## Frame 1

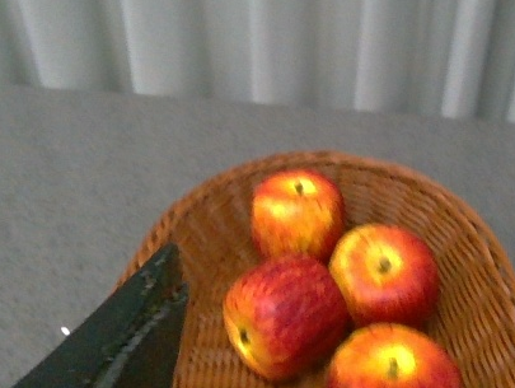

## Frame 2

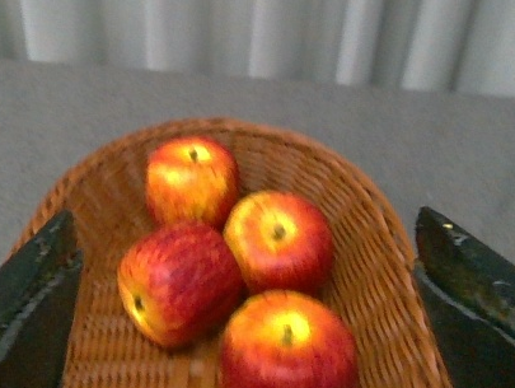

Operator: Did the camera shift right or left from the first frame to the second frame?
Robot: Right
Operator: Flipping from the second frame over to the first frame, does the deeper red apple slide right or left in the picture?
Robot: Right
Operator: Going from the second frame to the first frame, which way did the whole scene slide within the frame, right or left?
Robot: Right
